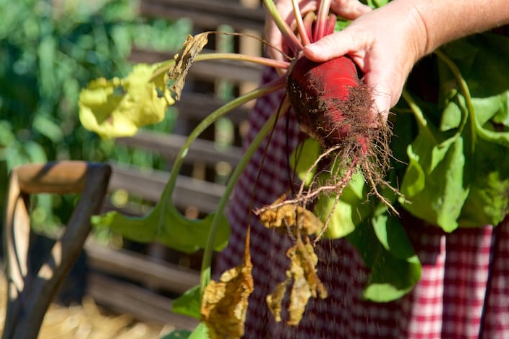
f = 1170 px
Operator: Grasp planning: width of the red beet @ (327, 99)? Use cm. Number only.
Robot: 8.4
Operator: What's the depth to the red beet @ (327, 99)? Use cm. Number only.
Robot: 100.0
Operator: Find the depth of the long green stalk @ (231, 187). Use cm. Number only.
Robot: 113.0
